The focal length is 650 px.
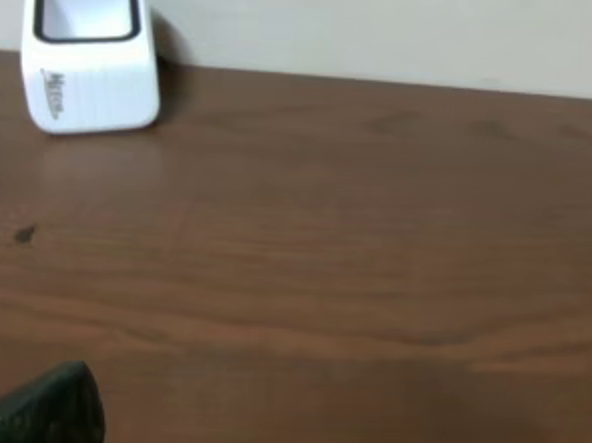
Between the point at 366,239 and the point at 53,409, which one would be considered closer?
the point at 53,409

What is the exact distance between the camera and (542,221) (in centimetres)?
41.0

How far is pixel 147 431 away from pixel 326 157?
0.800 feet

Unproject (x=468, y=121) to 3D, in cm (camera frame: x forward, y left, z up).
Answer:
(52.9, -14.5, 8.4)

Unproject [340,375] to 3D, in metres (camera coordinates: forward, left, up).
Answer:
(0.312, -0.022, -0.072)

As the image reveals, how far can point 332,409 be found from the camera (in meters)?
0.296

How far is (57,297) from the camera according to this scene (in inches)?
14.23

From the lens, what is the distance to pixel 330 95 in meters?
0.566

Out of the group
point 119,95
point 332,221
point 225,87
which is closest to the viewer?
point 332,221

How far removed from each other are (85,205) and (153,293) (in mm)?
100

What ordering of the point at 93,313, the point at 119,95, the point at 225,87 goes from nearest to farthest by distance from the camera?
the point at 93,313 < the point at 119,95 < the point at 225,87

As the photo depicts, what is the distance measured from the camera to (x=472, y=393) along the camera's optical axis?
11.77 inches

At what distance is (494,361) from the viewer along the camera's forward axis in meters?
0.314

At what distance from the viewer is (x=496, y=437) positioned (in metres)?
0.279

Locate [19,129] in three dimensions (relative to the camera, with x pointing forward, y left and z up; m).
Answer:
(0.512, 0.197, 0.069)

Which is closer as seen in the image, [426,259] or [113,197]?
[426,259]

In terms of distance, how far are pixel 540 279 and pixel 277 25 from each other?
1.111 feet

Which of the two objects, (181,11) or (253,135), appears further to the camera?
(181,11)

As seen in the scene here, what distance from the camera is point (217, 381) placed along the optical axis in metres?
0.312

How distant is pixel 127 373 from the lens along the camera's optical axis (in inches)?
12.50

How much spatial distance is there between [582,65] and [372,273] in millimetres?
327

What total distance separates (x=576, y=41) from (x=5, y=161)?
46.1cm

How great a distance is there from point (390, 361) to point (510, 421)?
0.063 m
